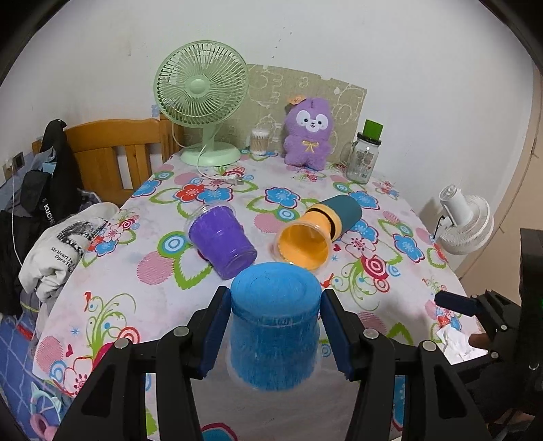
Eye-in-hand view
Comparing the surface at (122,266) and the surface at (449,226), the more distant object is the surface at (449,226).
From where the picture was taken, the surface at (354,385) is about 0.158 meters away.
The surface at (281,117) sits 0.600 meters from the camera.
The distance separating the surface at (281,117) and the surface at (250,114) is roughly 0.095 meters.
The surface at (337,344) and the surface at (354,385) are 0.152 meters apart.
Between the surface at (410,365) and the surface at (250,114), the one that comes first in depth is the surface at (410,365).
